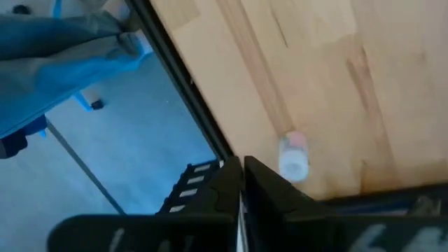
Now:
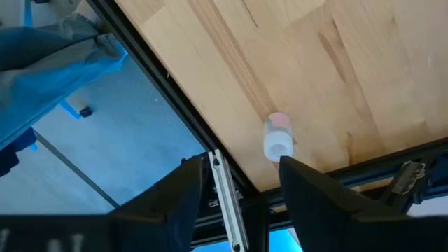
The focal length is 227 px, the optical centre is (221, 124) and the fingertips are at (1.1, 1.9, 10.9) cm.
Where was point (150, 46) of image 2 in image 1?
[178, 51]
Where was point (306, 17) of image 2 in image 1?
[336, 42]
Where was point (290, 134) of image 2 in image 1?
[306, 154]
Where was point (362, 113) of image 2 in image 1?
[380, 142]
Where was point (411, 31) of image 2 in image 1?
[440, 68]
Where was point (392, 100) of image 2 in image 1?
[412, 133]
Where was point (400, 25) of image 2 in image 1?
[429, 61]
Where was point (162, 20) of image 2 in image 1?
[195, 28]
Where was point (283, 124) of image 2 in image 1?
[300, 144]
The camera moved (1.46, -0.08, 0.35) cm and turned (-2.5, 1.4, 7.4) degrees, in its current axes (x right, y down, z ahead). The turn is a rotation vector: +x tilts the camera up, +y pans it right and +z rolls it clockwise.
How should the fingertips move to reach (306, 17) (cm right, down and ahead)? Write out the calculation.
Same point in image 1: (336, 42)
Lens distortion: small, but there's too little parallax to triangulate reliably
Estimated depth ≈ 22.8 cm
Right of the camera = (x - centre x) * depth / focal length = (306 - 221) * 22.8 / 227 = 8.5 cm
Down from the camera = (y - centre y) * depth / focal length = (17 - 124) * 22.8 / 227 = -10.7 cm
From the fingertips = (right, down, depth) - fingertips = (8.5, -10.7, 22.8) - (1.1, 1.9, 10.9) = (7.4, -12.6, 11.9) cm
Would closing now pinch that exact spot? no
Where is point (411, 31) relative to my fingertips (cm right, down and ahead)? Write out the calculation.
Same point in image 1: (440, 68)
Lens distortion: small
With the camera's turn undone = (440, 68) rotated by (2.5, -1.4, -7.4) degrees = (423, 31)
Shift in x = 423 - 411 = 12 px
Pixels from centre = 423 - 221 = 202 px
Depth = (focal length * move right - pixels from centre * move ahead) / shift = (227 * 1.46 - 202 * 0.35) / 12 = (331.42 - 70.7) / 12 = 260.72 / 12 = 21.7 cm
Right of the camera ≈ 18.5 cm
Down from the camera ≈ -9.0 cm
From the fingertips = (right, down, depth) - fingertips = (18.5, -9.0, 21.7) - (1.1, 1.9, 10.9) = (17.4, -10.9, 10.8) cm
Would closing now pinch that exact spot? no
